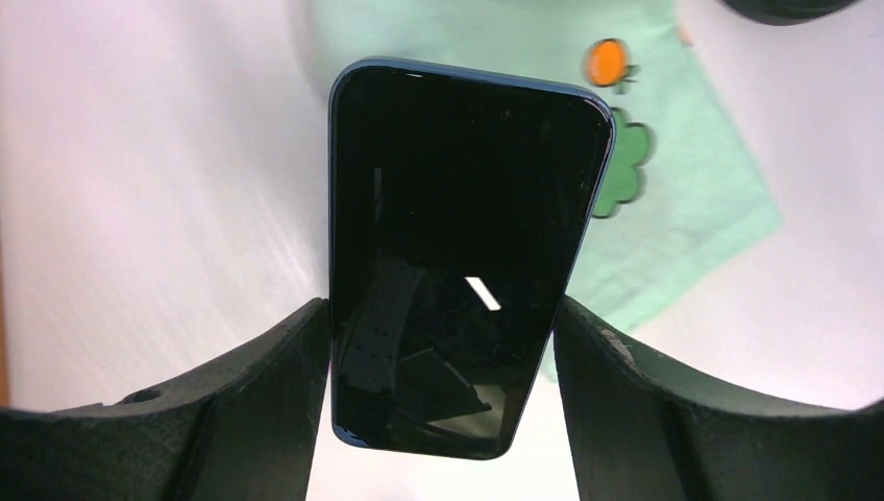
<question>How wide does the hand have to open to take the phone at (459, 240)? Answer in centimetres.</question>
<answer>6.9</answer>
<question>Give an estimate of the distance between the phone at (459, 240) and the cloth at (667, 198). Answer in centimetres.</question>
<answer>13.4</answer>
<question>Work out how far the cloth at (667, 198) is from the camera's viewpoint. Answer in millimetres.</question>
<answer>211</answer>
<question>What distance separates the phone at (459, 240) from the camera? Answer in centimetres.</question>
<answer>12.5</answer>
